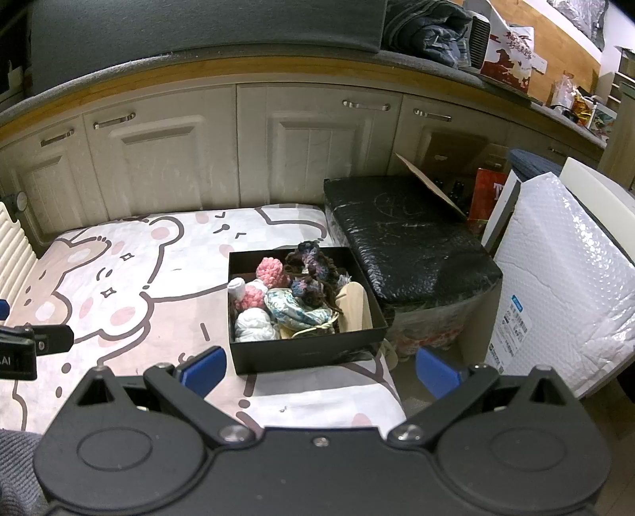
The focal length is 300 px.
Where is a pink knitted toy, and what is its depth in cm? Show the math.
Position in the image: (270, 271)
Opposite edges: (256, 273), (283, 271)
Apparent size = √((283 - 256)² + (273 - 271)²) = 27 px
Actual size ≈ 4.3 cm
Distance from the camera = focal length × actual size / apparent size = 300 × 4.3 / 27 = 47.8 cm
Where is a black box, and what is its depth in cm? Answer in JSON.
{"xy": [322, 350], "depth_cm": 36.3}
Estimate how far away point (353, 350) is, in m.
0.383
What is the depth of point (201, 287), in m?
0.474
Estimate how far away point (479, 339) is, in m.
0.516
